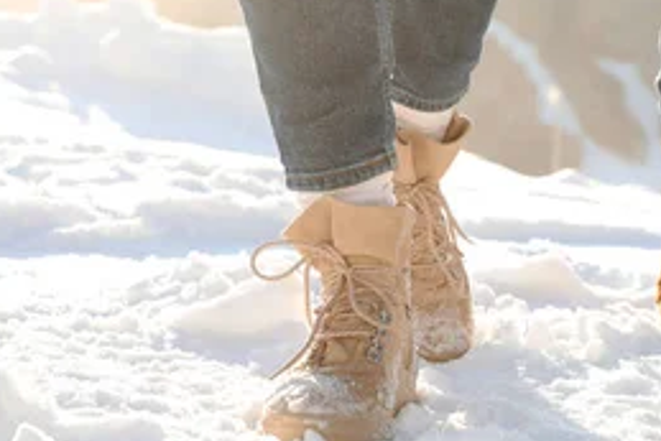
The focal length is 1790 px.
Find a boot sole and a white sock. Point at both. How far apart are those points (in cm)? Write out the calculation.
Boot sole: pixel (330, 429), depth ≈ 143.0 cm
White sock: pixel (358, 192), depth ≈ 152.2 cm
Difference in the image plane ≈ 19.1 cm
Depth difference = 152.2 - 143.0 = 9.2 cm
Total distance = √(difference in the image plane² + depth difference²) = √(19.1² + 9.2²) = 21.2 cm
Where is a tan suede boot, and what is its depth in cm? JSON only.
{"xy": [348, 325], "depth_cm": 152.0}
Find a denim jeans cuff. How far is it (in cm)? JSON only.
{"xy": [340, 174], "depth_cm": 150.0}
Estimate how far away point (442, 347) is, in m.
1.687
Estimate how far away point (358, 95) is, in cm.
148.8
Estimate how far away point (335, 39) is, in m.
1.475
